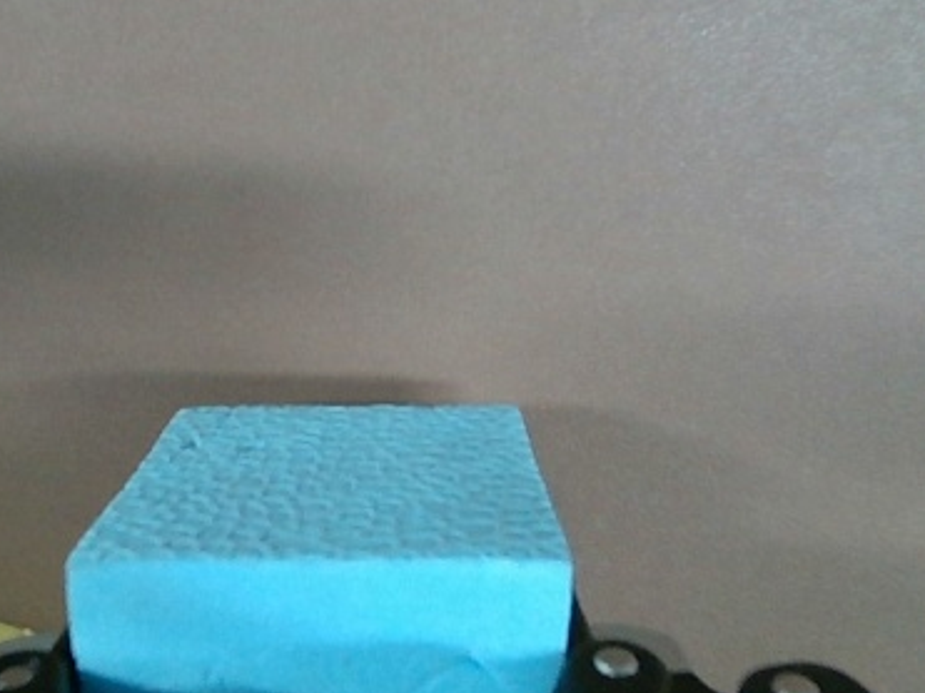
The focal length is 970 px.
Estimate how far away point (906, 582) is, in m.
0.197
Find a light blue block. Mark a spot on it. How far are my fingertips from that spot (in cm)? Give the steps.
Where the fingertips would meet: pixel (341, 567), depth ≈ 16.4 cm
Light blue block: pixel (317, 599), depth ≈ 10.6 cm
Ahead = object depth - fingertip depth = 10.6 - 16.4 = -5.8 cm
Right of the fingertips ≈ 0.1 cm
Down from the fingertips ≈ -1.8 cm
Total distance = √(ahead² + right² + down²) = √((-5.8)² + 0.1² + (-1.8)²) = 6.1 cm
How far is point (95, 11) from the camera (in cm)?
19.5
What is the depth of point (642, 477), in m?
0.198
